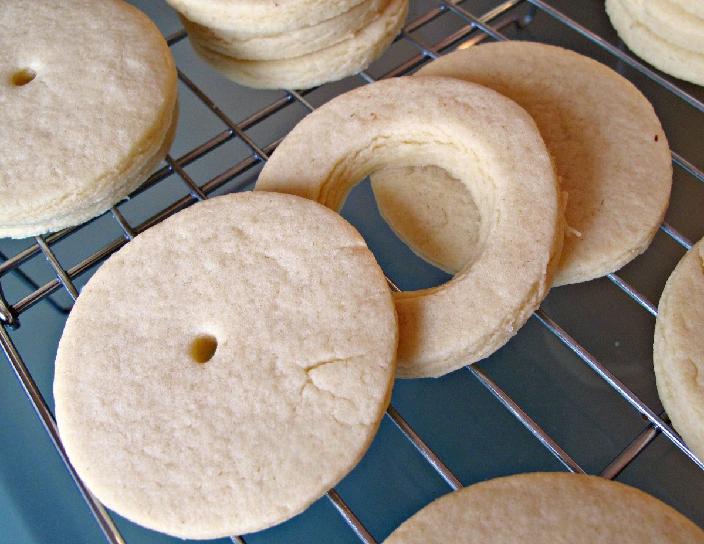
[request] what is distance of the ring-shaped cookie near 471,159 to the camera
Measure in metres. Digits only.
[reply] 0.219
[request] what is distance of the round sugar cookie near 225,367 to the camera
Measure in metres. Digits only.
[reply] 0.190
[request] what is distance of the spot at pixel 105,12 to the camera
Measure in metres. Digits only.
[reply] 0.241
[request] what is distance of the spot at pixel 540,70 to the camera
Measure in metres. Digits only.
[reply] 0.242
